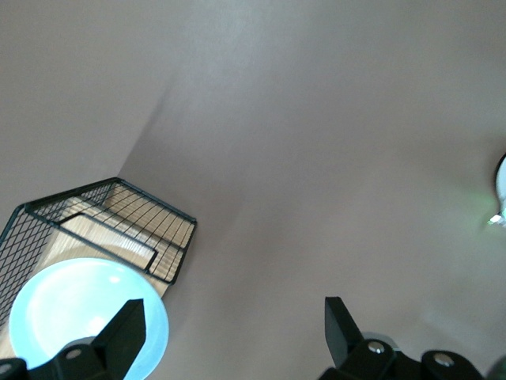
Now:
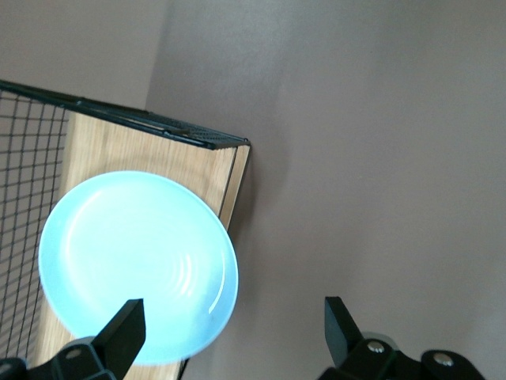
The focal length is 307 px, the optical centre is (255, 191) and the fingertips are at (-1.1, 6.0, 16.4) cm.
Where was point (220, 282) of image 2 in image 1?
[152, 342]
